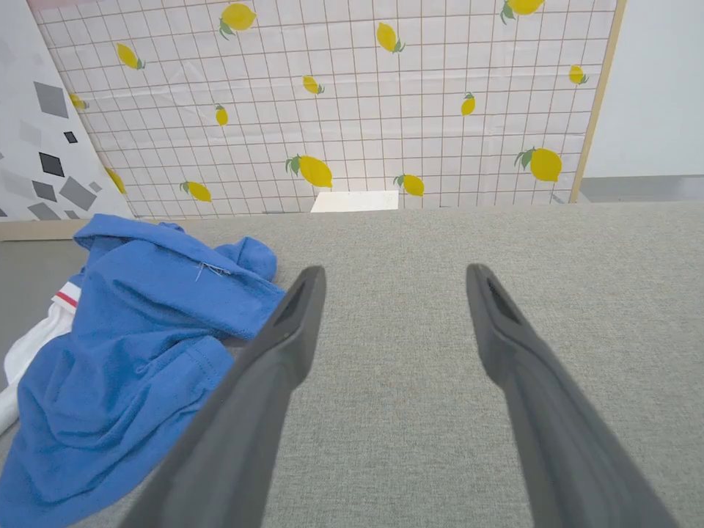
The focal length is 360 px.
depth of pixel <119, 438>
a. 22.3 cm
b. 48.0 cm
a
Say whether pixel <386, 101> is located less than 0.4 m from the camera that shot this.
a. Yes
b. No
b
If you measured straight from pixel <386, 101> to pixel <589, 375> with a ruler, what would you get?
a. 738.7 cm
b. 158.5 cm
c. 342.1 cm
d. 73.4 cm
d
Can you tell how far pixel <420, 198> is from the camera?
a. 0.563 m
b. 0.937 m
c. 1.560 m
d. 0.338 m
b
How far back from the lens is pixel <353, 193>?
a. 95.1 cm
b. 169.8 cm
a
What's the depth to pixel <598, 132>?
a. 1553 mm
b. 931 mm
b
